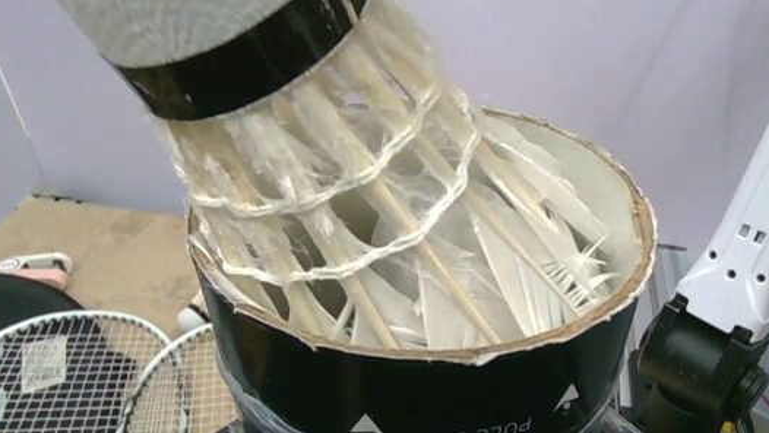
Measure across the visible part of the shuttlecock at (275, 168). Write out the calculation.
Real size ≈ 4.0 cm
Endpoints: (199, 248), (415, 24)
Size in pixels = √((415 − 199)² + (248 − 24)²) = 311 px
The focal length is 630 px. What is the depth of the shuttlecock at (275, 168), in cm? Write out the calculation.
Depth = focal length × real size / size in pixels = 630 × 4.0 / 311 = 8.1 cm
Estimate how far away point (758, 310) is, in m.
0.415
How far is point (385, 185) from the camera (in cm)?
7.8
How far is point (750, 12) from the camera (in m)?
0.584
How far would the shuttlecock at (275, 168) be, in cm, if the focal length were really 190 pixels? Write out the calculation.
Depth = focal length × real size / size in pixels = 190 × 4.0 / 311 = 2.4 cm
